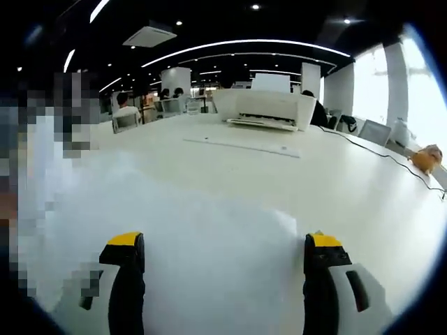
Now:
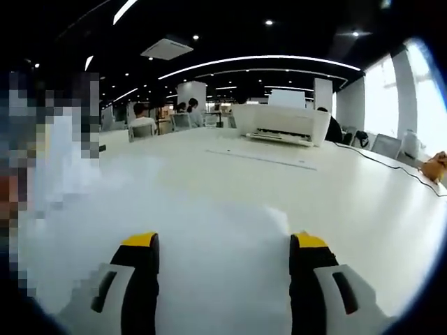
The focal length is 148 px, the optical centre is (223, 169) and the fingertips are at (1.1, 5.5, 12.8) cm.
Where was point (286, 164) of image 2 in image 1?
[269, 151]
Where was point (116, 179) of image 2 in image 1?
[101, 175]
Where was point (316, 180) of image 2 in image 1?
[302, 168]
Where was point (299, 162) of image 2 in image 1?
[281, 149]
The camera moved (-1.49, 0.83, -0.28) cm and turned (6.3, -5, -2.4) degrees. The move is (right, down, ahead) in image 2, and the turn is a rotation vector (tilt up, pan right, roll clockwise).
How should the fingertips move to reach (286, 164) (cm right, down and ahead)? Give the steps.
Same point in image 1: (269, 151)
Lens distortion: small
Without the rotation = (269, 151) rotated by (-6.3, 5, 2.4) degrees = (284, 169)
Disparity in y = 169 − 164 = 5 px, too small to triangulate
Depth by eye ≈ 30.8 cm
Right of the camera ≈ 14.0 cm
Down from the camera ≈ -1.1 cm
From the fingertips = (right, down, depth) − fingertips = (14.0, -1.1, 30.8) − (1.1, 5.5, 12.8) = (12.9, -6.6, 18.0) cm
Would closing now pinch that exact spot? no
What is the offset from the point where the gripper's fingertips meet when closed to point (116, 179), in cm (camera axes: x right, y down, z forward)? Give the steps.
Same point in image 1: (101, 175)
Lens distortion: too large to triangulate
Depth by eye ≈ 22.7 cm
Right of the camera ≈ -20.4 cm
Down from the camera ≈ 1.8 cm
From the fingertips = (right, down, depth) − fingertips = (-20.4, 1.8, 22.7) − (1.1, 5.5, 12.8) = (-21.5, -3.7, 9.9) cm
Would closing now pinch that exact spot? no
